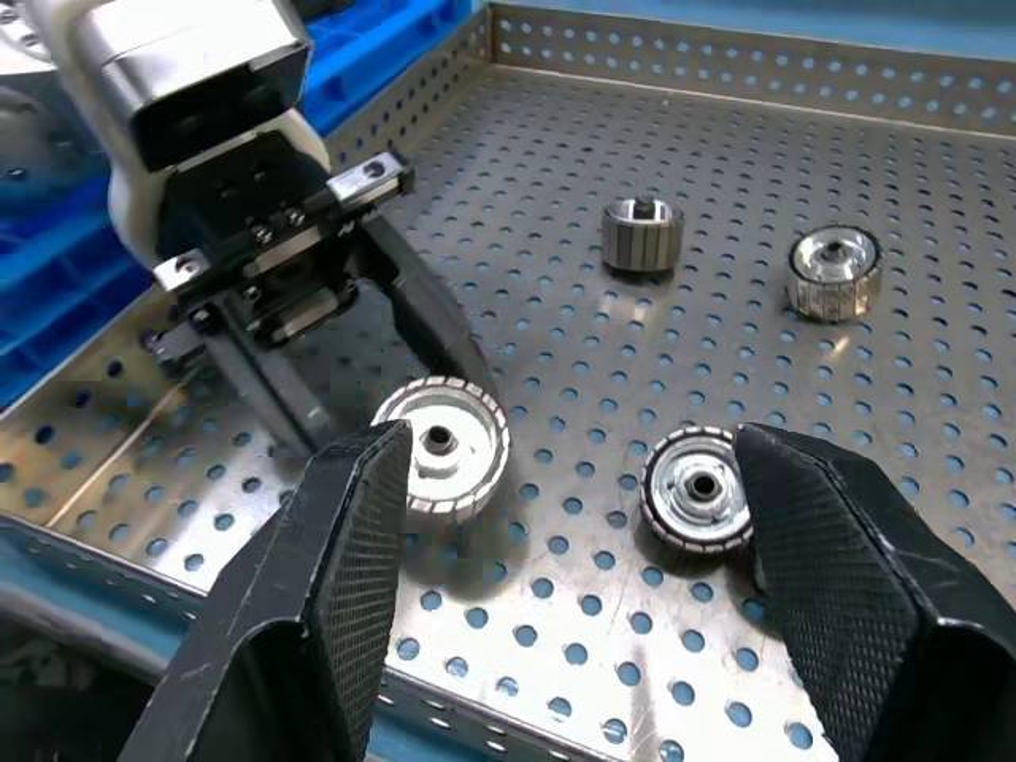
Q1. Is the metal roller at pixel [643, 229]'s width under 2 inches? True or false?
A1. true

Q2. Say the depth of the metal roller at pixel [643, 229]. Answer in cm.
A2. 27.4 centimeters

